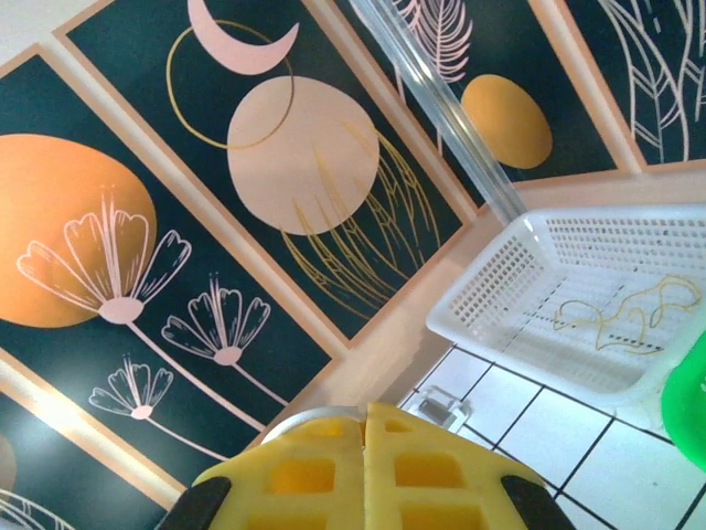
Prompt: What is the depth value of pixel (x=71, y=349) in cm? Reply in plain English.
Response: It's roughly 61.2cm from the lens.

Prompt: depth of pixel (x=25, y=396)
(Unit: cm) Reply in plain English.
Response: 59.7cm or so.

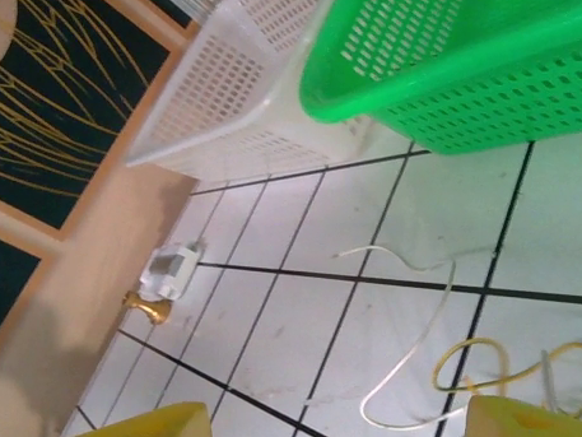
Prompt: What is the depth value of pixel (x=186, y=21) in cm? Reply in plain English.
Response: It's roughly 79.2cm from the lens.

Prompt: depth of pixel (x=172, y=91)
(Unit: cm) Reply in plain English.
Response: 63.6cm or so.

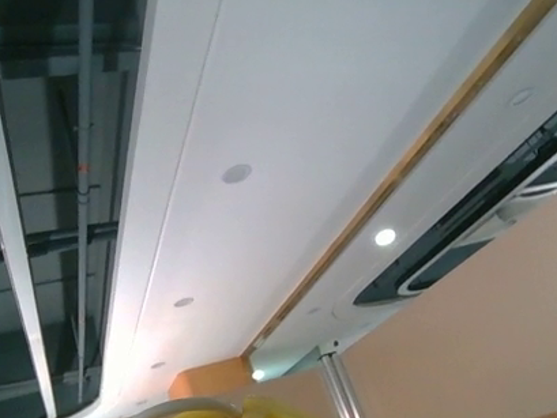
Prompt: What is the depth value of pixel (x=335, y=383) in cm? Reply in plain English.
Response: It's roughly 98.4cm from the lens.

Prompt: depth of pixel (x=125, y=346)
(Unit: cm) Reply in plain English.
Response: 392.2cm or so.

